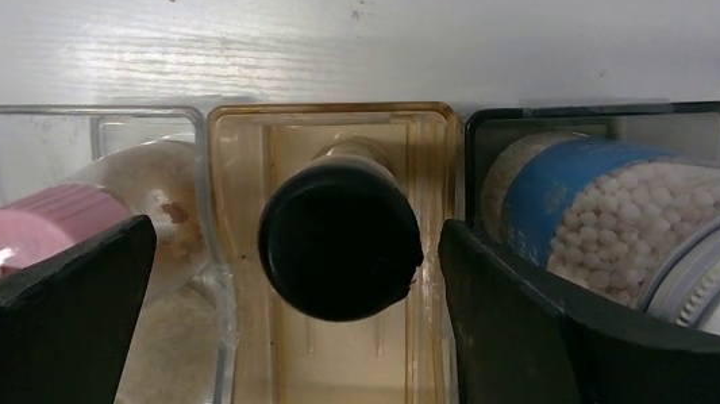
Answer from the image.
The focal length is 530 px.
Does the blue-labelled bottle seen at column 573, row 196 lie left or right of the jaws?
Answer:
right
How far is the fingertip position from the black-capped jar seen at column 339, row 241?
Answer:
around 2.3 cm
How far away from the fingertips is the pink-capped bottle seen at column 39, row 237?
Answer:
around 6.6 cm
